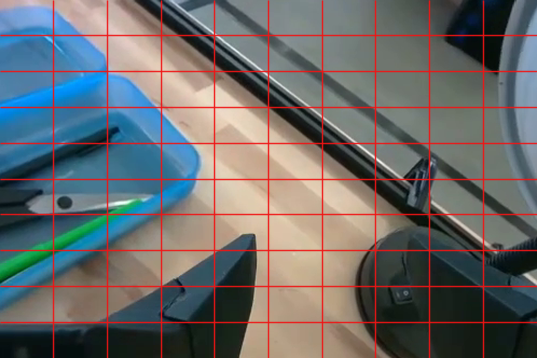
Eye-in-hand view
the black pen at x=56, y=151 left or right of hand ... left
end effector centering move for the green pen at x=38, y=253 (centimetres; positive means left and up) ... [19.9, -7.0]
